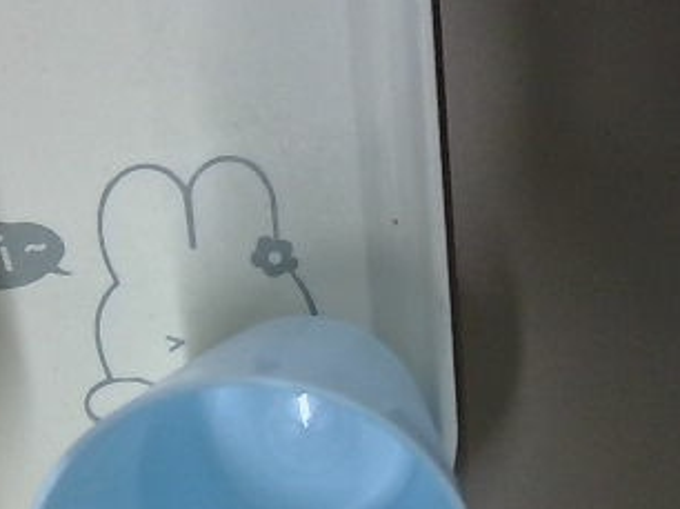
- the cream bear-print tray at (150, 12) depth (from camera) (metres): 0.230
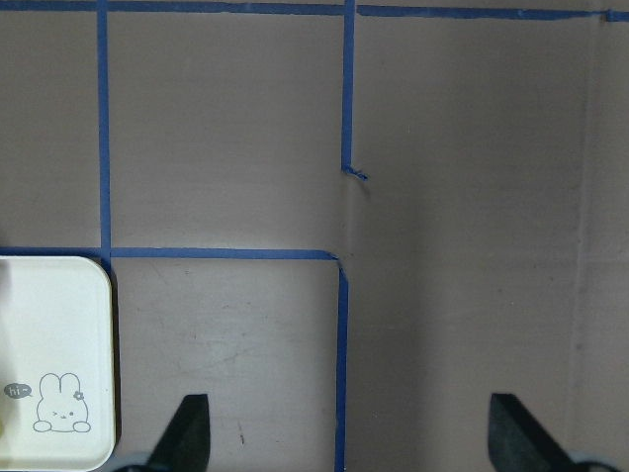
- the cream tray at (47, 326) depth (from camera) (metres): 0.467
